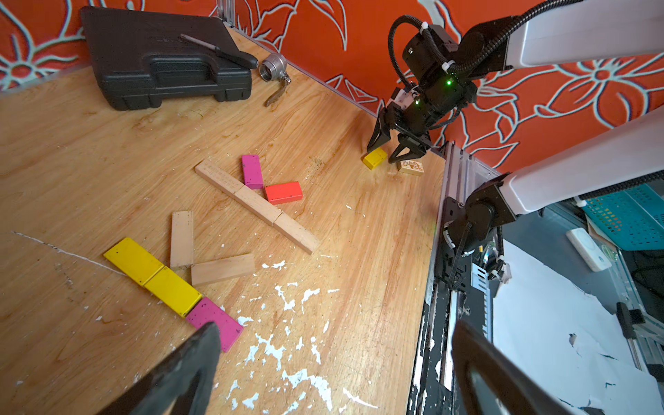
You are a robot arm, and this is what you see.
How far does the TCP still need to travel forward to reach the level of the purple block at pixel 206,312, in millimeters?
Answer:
128 millimeters
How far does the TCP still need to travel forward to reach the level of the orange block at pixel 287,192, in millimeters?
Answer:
300 millimeters
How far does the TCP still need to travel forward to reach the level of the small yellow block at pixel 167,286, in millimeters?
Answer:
142 millimeters
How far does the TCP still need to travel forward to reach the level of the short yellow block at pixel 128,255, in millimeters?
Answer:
161 millimeters
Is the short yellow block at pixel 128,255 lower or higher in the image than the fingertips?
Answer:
Higher
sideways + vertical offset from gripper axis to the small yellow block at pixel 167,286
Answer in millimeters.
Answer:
Left by 202 millimeters and down by 123 millimeters
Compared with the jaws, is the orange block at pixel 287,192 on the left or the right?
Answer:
Left
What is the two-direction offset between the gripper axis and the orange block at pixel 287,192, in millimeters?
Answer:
Left by 84 millimeters and down by 81 millimeters
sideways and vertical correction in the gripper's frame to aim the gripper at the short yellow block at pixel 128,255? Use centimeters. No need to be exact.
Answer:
Left by 25 centimeters and down by 10 centimeters
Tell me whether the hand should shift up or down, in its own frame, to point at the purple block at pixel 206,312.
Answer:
Down
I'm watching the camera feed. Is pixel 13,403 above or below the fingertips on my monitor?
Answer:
Below
